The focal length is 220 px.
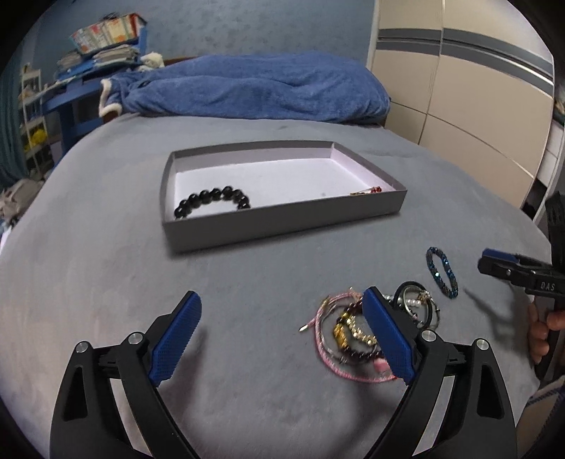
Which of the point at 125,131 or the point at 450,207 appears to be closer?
the point at 450,207

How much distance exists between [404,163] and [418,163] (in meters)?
0.09

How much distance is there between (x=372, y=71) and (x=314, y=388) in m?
2.31

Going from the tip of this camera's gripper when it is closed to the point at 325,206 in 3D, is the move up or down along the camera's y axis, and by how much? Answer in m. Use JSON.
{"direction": "up", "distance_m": 0.061}

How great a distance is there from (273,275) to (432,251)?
0.620 feet

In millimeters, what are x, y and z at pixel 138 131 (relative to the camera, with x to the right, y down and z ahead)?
(-447, -315, 510)

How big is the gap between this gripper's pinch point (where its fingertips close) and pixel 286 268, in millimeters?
49

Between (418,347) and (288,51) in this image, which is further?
(288,51)

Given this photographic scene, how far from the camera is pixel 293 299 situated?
6.15 inches

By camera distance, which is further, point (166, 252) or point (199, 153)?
point (199, 153)

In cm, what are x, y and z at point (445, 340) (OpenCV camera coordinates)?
(13.6, 8.9, 12.7)

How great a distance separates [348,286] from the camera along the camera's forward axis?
170 mm

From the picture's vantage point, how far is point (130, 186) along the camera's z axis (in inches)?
10.24

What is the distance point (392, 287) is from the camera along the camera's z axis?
0.564 ft

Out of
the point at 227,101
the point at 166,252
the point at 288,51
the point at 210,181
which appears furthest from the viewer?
the point at 288,51

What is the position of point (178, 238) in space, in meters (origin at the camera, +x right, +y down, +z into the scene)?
(-0.086, 0.004, 0.166)

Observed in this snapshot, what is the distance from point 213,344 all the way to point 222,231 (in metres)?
0.09

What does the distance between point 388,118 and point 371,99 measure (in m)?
0.91

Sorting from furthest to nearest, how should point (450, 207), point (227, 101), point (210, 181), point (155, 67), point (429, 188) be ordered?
point (155, 67) → point (227, 101) → point (429, 188) → point (450, 207) → point (210, 181)

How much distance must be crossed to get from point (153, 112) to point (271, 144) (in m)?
0.73

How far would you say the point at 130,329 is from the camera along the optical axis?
0.11 meters

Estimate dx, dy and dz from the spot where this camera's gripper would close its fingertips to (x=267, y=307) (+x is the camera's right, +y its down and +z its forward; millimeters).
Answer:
(-11, 18, 18)

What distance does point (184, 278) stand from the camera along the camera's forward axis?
0.517 feet

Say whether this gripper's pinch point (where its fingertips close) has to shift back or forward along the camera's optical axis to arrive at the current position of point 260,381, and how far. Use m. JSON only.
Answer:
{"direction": "back", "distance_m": 0.025}

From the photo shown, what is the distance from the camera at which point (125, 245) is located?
172 mm

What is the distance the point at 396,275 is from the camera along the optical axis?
0.18m

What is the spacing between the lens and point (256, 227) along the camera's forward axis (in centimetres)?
19.1
